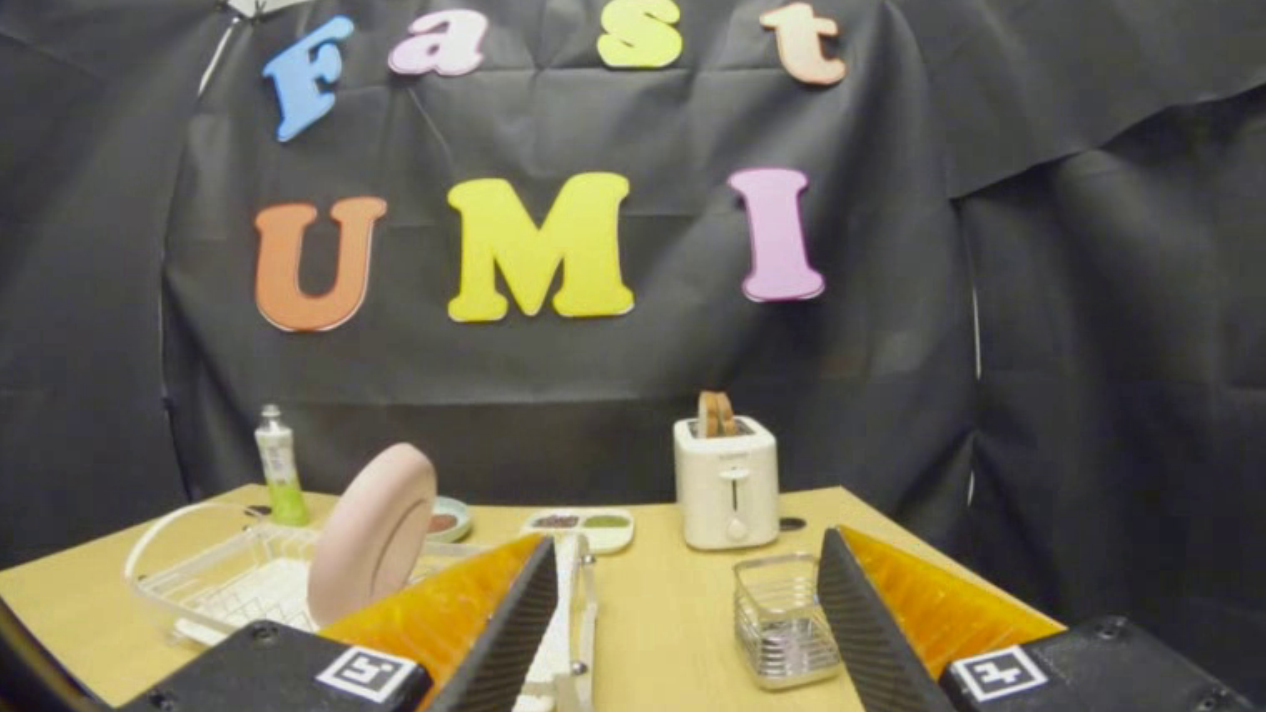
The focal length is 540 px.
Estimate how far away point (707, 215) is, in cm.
102.4
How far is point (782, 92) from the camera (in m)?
1.071
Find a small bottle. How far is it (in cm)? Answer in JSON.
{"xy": [275, 439], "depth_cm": 59.0}
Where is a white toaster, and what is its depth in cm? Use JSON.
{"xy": [720, 464], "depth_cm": 62.8}
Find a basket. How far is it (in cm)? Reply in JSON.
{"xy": [787, 644], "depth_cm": 31.9}
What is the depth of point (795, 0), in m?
1.101
